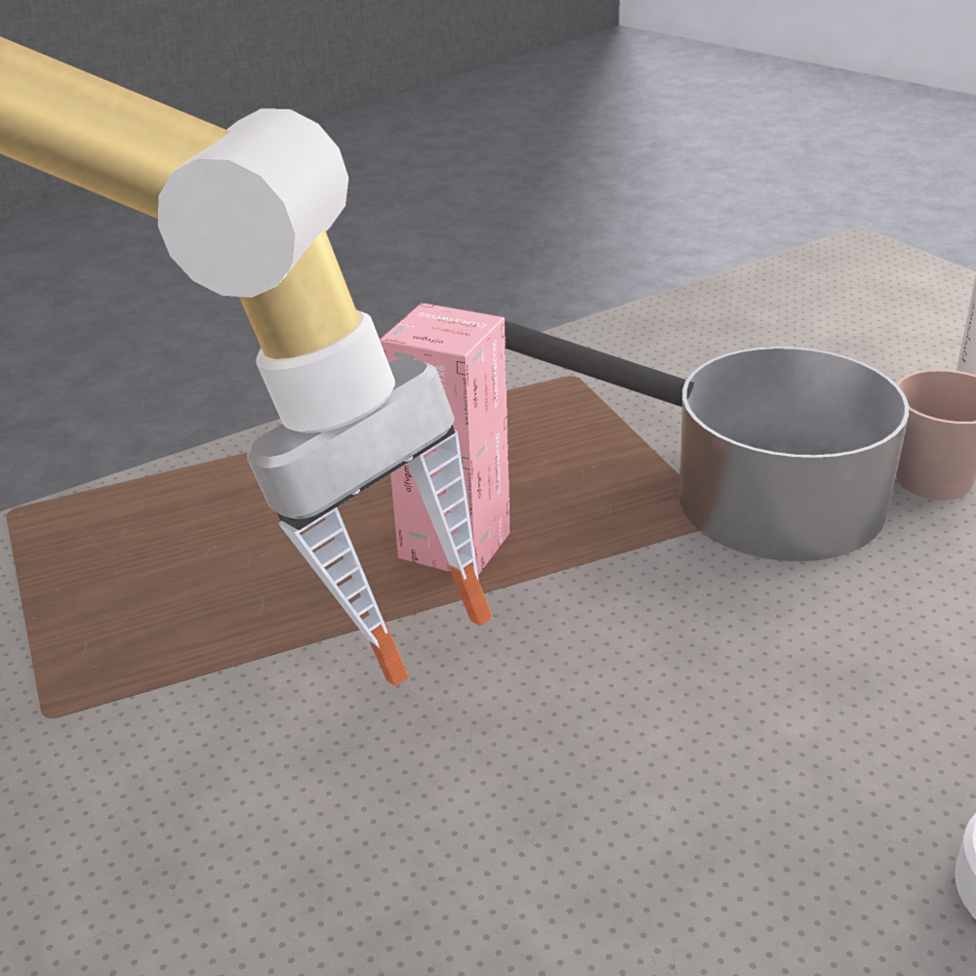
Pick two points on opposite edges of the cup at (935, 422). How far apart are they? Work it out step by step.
Actual size ~ 10.7 cm
Edge pixels: (935, 370), (935, 499)
Size in the image = 499 - 370 = 129 px
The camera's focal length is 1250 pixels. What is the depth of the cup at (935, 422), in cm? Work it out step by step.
Distance = focal length * actual size / size in the image = 1250 * 10.7 / 129 = 103.7 cm
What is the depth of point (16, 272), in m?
2.977
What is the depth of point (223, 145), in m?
0.551
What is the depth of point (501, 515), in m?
0.959
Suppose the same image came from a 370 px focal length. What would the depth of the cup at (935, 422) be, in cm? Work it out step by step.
Distance = focal length * actual size / size in the image = 370 * 10.7 / 129 = 30.7 cm
